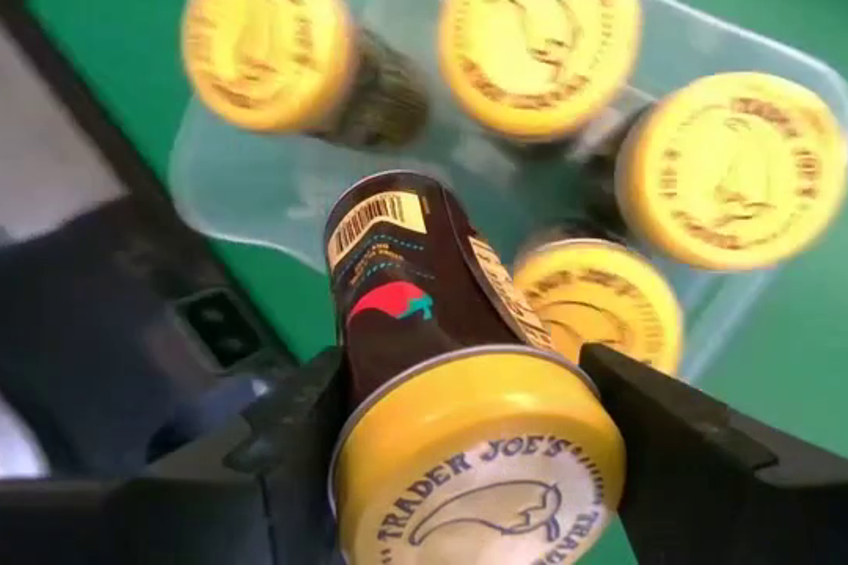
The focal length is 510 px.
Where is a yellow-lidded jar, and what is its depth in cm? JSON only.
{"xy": [539, 55], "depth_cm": 12.7}
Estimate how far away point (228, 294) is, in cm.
27.4
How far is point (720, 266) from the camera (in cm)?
12.7
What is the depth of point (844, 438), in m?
0.230
